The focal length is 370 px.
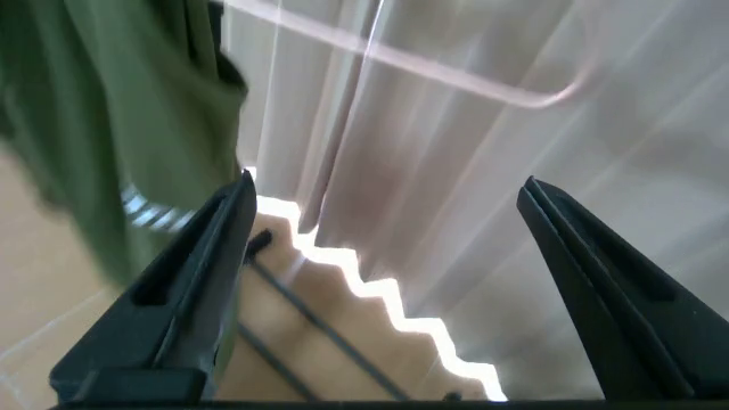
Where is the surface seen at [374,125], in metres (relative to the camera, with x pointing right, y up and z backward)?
(0.020, 0.168, -0.770)

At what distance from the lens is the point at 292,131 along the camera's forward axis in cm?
91.6

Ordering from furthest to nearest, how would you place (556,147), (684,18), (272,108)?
1. (272,108)
2. (556,147)
3. (684,18)

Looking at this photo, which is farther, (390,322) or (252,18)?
(390,322)

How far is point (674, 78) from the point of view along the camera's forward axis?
0.464 m

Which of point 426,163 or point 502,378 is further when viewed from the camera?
point 502,378

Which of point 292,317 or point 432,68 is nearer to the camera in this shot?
point 432,68

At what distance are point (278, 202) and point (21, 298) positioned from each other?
26.82 inches

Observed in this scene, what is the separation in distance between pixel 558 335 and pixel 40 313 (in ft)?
4.060

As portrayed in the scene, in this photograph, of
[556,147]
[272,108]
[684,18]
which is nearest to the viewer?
[684,18]

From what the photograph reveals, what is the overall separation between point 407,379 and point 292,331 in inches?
13.27

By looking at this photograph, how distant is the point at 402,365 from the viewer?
3.334 ft

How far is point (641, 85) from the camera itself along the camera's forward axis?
0.487m

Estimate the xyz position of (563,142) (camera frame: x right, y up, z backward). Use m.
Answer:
(0.316, 0.101, -0.585)

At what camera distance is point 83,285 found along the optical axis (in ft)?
3.110

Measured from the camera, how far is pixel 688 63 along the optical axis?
44.9 centimetres

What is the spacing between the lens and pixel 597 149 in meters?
0.564

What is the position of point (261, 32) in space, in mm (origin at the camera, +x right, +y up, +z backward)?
(-219, 370, -779)

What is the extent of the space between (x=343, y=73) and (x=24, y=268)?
961 millimetres

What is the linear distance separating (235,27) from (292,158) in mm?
333

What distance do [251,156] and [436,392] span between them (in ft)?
2.783

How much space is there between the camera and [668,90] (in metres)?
0.474

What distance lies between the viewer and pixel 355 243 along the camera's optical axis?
1.054 m
